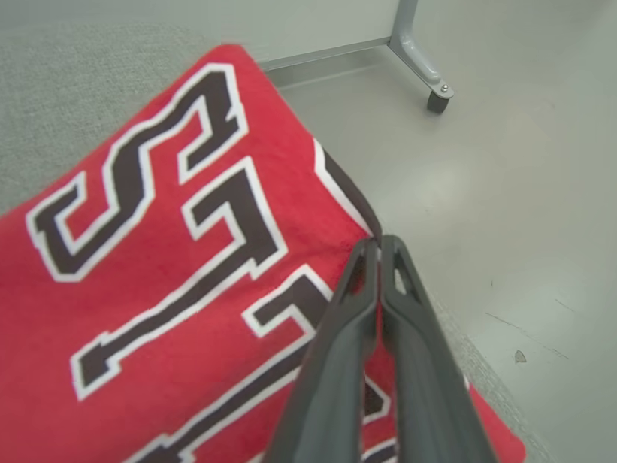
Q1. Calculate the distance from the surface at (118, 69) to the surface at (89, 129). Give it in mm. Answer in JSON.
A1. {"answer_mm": 57}

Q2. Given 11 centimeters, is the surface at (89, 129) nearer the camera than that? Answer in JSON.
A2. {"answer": false}

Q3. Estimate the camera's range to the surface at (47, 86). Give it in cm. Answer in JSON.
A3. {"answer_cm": 22.5}

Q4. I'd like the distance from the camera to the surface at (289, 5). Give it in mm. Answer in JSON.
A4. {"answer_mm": 631}

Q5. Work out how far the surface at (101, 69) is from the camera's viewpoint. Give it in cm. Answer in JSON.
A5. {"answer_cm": 23.8}

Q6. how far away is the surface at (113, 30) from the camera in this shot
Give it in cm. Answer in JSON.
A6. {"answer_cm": 26.8}

